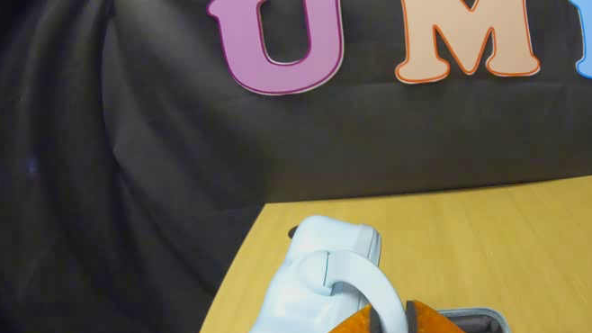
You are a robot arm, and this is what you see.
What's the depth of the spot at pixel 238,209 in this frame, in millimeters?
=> approximately 855mm
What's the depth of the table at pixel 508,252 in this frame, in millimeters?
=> approximately 417mm
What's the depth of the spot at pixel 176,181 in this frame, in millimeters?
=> approximately 845mm
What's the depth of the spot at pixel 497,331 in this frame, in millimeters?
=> approximately 245mm
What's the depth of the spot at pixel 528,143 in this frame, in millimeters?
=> approximately 541mm
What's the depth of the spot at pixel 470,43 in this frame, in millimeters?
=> approximately 478mm
